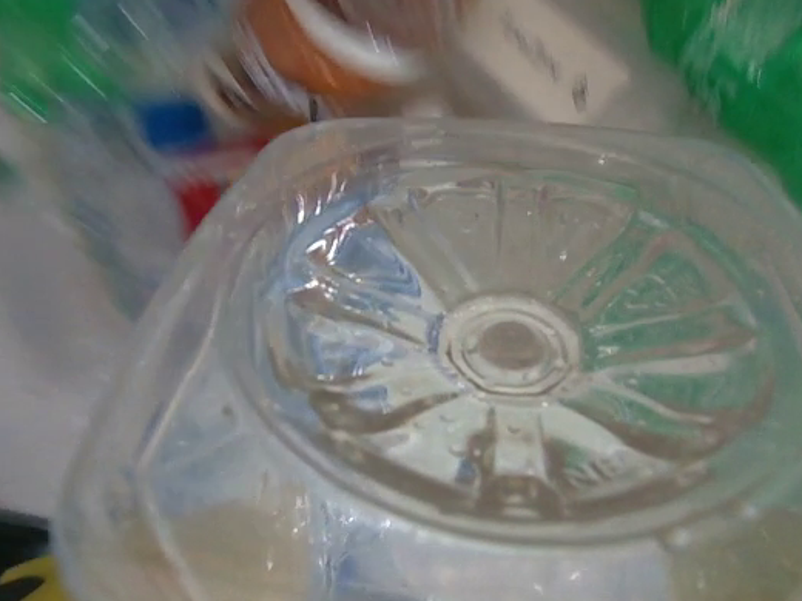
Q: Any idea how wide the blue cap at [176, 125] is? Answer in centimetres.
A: 3 centimetres
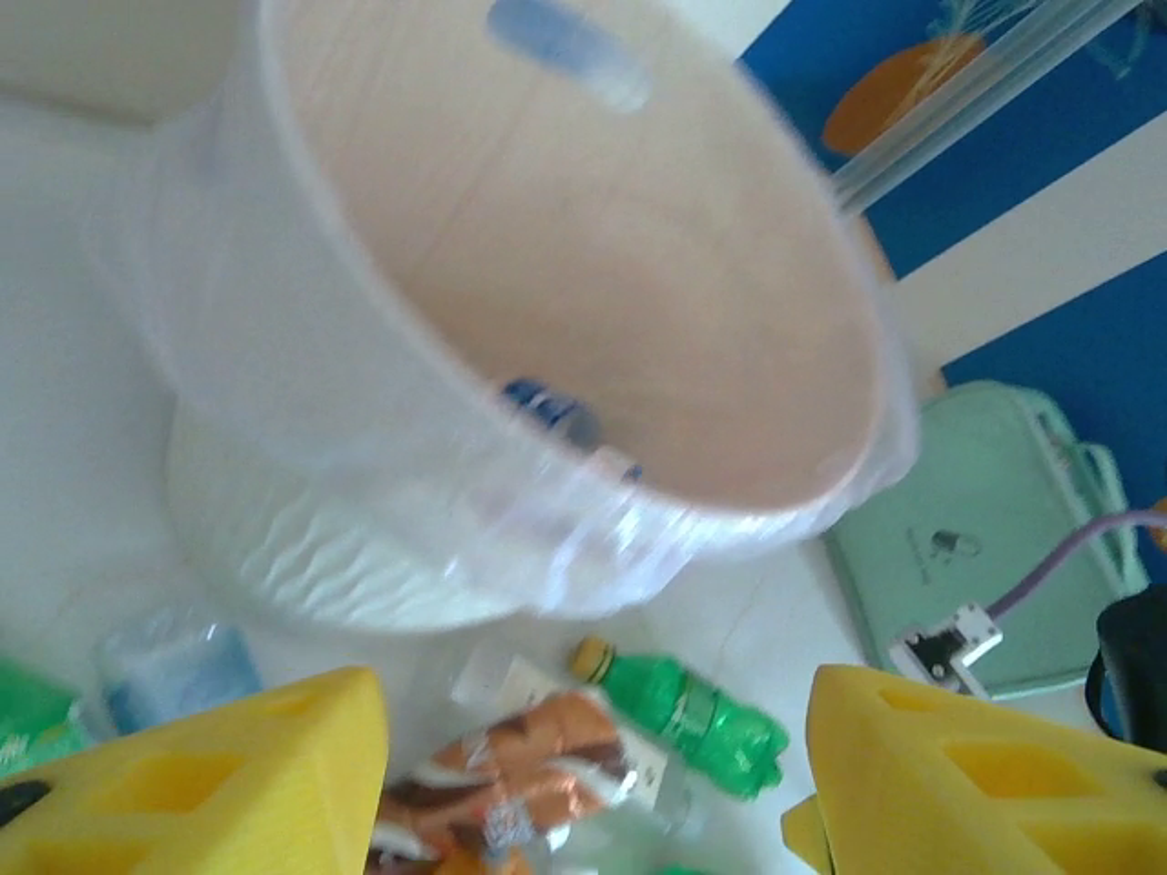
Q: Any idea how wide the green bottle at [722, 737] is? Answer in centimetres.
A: 5 centimetres
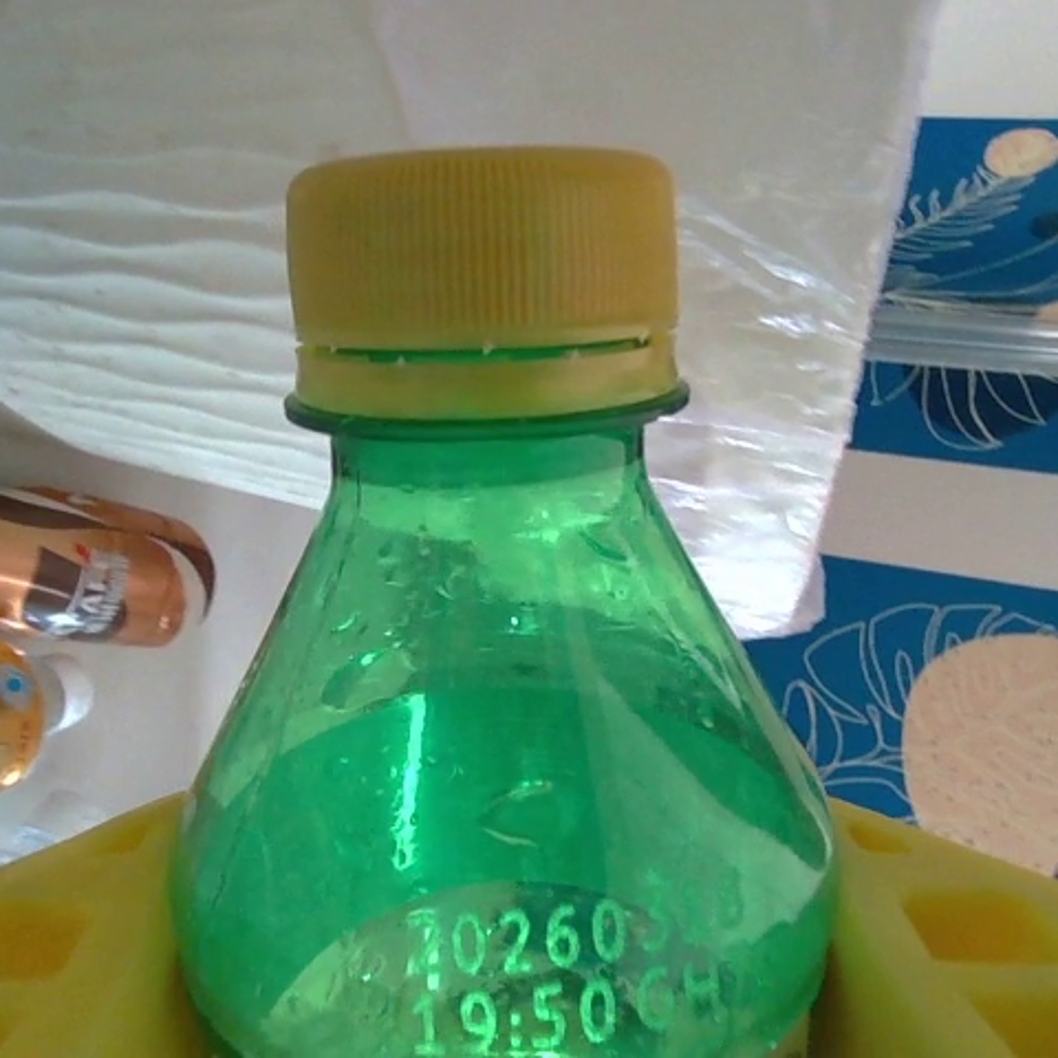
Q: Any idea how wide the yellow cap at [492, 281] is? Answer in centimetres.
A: 2 centimetres
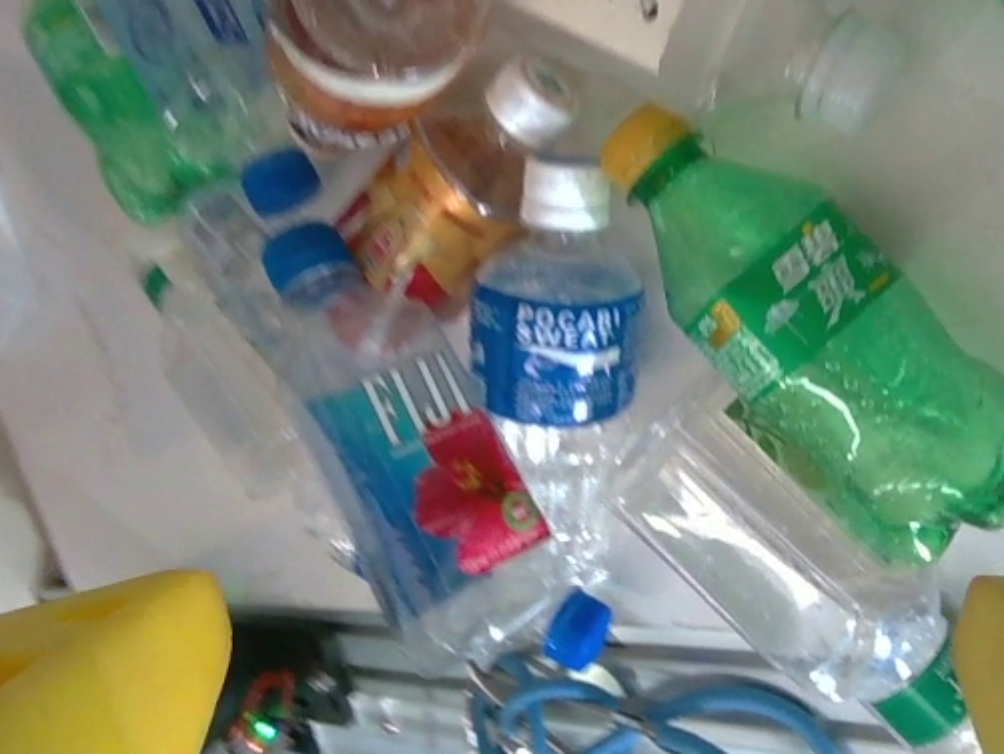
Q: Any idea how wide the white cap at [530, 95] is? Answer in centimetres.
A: 3 centimetres
